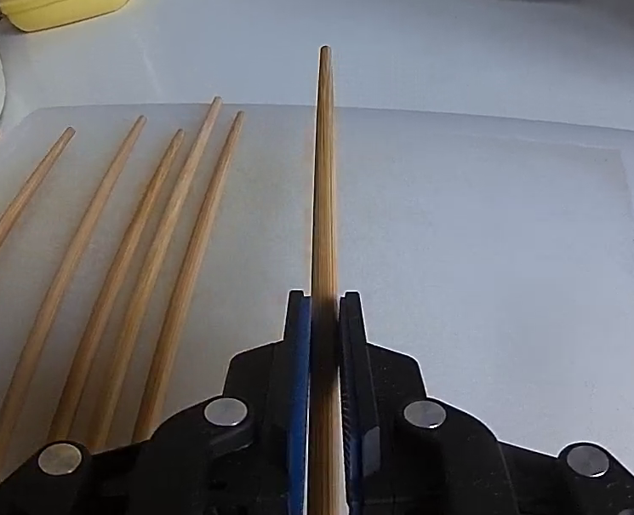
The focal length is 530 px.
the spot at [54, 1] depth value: 361 mm
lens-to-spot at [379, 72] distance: 268 mm
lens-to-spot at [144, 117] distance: 255 mm
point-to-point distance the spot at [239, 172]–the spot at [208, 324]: 74 mm
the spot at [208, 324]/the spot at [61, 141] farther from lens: the spot at [61, 141]
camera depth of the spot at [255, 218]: 209 mm
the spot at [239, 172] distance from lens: 226 mm
